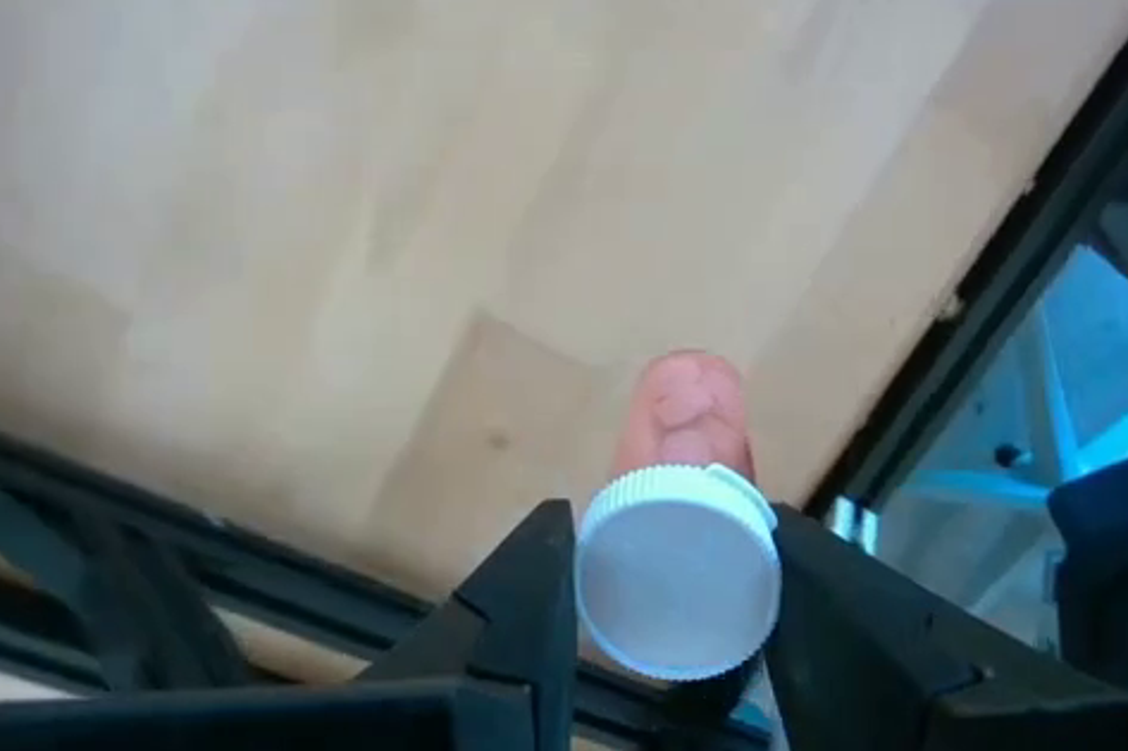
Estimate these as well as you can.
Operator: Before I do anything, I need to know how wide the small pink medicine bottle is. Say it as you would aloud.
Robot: Two centimetres
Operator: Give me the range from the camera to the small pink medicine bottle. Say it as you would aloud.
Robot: Fourteen centimetres
